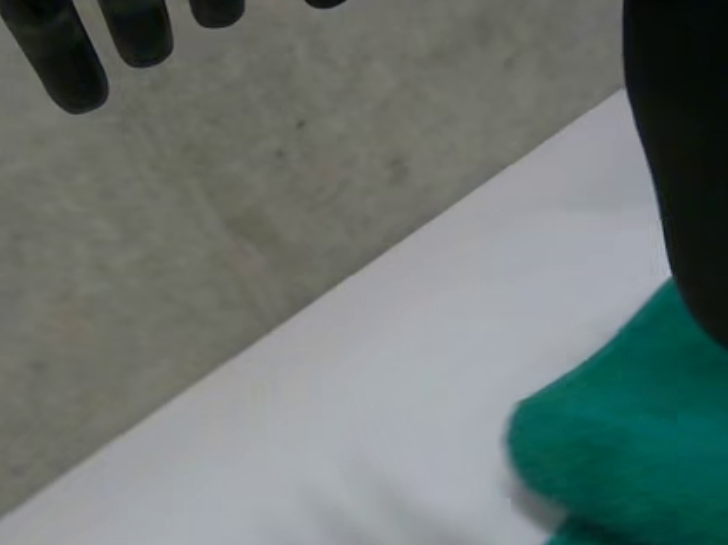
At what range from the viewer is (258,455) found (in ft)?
1.499

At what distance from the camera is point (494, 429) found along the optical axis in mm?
348

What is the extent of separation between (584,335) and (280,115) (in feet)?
1.417

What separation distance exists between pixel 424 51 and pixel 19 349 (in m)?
0.526

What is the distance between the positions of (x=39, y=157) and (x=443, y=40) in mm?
455

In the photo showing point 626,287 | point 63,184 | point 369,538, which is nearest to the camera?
point 369,538

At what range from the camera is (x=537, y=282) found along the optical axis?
48.0 centimetres

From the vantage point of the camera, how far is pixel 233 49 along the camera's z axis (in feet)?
2.232

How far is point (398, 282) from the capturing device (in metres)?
0.639

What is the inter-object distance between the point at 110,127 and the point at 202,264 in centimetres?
15.8

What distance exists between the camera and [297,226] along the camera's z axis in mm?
721

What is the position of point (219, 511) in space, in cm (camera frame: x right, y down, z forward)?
(-8.8, 14.5, 41.6)

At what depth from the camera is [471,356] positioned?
1.404ft

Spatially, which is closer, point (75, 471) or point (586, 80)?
point (75, 471)

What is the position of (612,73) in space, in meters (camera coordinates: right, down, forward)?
(0.325, -0.261, 0.892)

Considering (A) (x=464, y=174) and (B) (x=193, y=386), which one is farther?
(A) (x=464, y=174)

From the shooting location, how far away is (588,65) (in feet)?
2.868

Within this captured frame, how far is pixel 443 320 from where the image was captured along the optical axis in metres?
0.503

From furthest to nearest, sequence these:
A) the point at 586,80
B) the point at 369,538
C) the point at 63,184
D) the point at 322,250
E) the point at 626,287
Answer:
the point at 586,80
the point at 322,250
the point at 63,184
the point at 626,287
the point at 369,538

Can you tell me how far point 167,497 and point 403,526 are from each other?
8.78 inches

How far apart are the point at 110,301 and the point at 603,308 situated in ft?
1.486

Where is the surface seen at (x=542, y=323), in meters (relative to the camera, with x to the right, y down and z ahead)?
(0.109, 0.031, 0.421)
